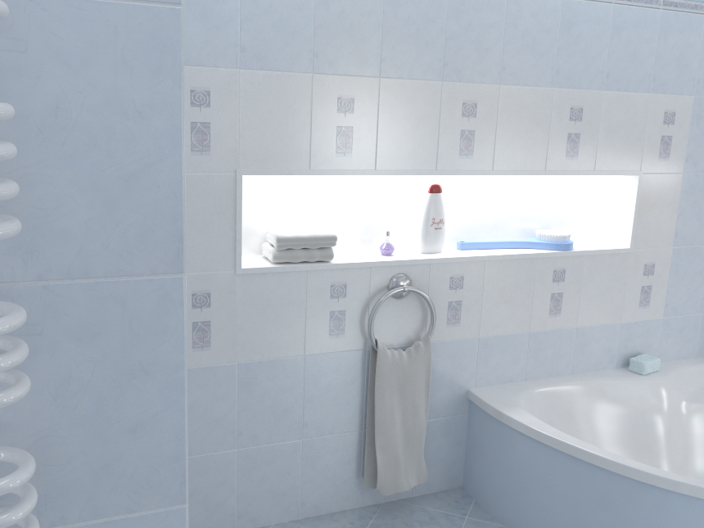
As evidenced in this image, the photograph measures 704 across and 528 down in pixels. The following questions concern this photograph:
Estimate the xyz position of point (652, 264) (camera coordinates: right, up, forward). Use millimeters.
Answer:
(1347, 0, 3279)

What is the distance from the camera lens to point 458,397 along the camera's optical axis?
9.80 feet

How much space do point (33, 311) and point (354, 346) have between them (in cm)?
191

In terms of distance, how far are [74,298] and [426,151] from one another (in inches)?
76.8

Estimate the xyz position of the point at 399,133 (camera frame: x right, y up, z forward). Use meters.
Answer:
(0.17, 0.47, 2.63)

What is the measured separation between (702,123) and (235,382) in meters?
2.31

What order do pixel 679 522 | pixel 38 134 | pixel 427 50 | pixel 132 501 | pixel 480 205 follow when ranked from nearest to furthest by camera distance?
1. pixel 38 134
2. pixel 132 501
3. pixel 679 522
4. pixel 427 50
5. pixel 480 205

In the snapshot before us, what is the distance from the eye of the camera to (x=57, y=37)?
2.72 ft

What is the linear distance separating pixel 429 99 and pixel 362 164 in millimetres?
350

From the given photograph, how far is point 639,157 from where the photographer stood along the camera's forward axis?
3.12 m

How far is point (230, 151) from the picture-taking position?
2388mm

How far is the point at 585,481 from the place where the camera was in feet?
8.24

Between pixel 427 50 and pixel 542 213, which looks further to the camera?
pixel 542 213

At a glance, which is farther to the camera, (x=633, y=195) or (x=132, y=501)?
(x=633, y=195)

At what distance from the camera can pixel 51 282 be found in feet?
2.89

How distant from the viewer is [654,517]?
7.78ft

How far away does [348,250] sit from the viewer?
2853 mm

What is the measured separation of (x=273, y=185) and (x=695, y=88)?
74.9 inches

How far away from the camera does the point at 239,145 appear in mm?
2395

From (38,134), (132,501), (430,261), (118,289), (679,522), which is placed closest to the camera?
(38,134)

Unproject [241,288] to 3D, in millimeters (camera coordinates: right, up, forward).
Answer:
(-383, -85, 2500)

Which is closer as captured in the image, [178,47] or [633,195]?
[178,47]

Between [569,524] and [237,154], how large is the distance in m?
1.74
